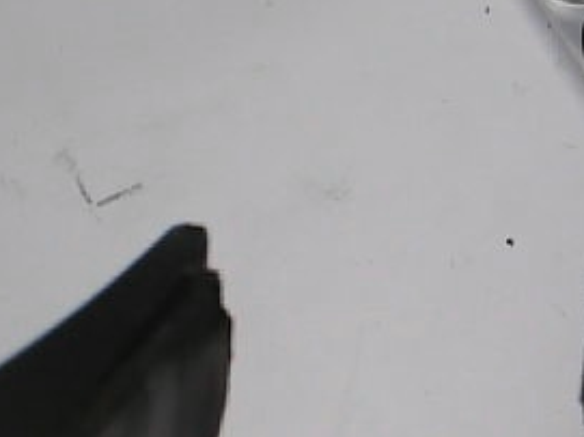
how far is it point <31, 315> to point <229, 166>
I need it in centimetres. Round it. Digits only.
8
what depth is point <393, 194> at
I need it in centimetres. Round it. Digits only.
39
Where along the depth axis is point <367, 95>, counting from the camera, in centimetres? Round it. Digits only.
40
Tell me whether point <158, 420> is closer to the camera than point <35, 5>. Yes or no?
yes
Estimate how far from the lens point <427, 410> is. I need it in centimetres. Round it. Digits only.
36
